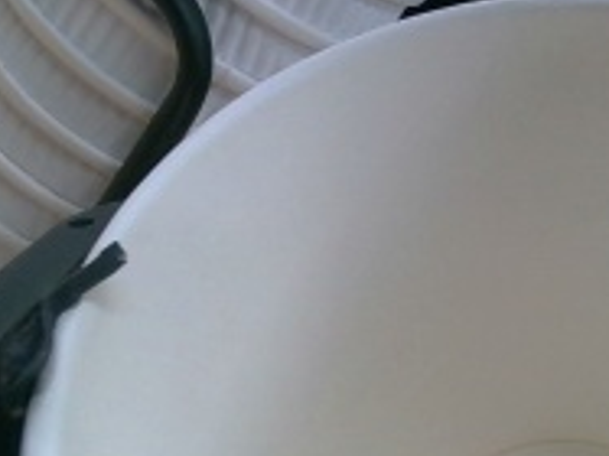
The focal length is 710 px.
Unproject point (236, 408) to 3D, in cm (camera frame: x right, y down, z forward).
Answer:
(-0.8, 2.3, 9.2)

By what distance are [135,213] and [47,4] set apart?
7.2 cm

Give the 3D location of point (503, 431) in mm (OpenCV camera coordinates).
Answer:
(33, 34, 112)

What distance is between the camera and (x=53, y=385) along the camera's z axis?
0.236 ft

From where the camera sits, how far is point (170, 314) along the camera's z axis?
8.6 centimetres

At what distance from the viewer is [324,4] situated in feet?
0.440

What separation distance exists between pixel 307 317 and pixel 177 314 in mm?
19

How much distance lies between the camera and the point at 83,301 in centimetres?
7.9

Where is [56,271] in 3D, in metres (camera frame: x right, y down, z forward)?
(-0.026, 0.005, 0.080)

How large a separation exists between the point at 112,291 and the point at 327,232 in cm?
2.9

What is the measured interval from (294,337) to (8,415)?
1.53 inches

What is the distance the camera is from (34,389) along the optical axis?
0.072 metres

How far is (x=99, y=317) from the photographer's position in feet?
0.261

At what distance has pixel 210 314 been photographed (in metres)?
0.090

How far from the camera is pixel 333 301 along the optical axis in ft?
0.326

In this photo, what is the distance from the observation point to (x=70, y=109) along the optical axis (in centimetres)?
14.5

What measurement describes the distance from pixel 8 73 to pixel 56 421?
97 mm
